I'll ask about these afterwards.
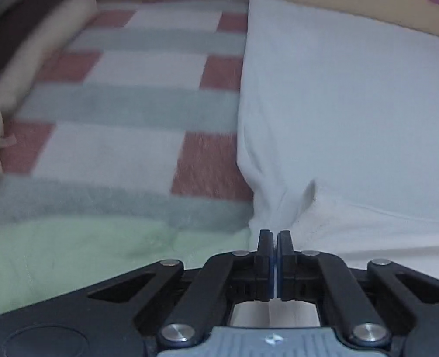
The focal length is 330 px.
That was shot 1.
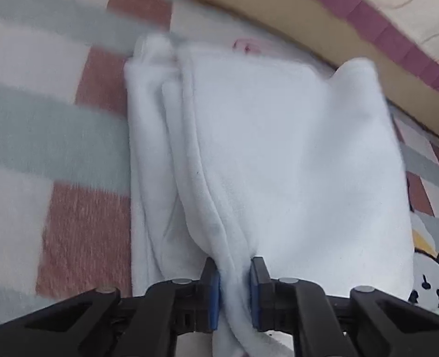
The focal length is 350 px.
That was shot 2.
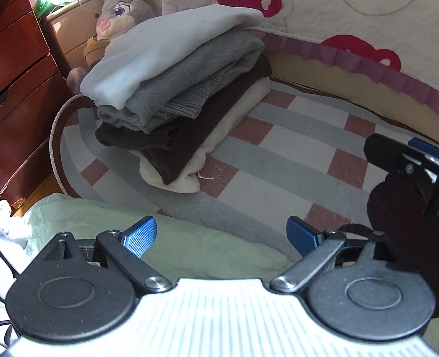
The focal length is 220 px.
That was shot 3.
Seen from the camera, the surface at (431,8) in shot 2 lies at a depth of 40.7cm.
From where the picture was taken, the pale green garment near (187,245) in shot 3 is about 28.6cm away.
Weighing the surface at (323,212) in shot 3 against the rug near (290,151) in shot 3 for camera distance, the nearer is the surface at (323,212) in shot 3.
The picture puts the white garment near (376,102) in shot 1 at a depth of 33.0cm.
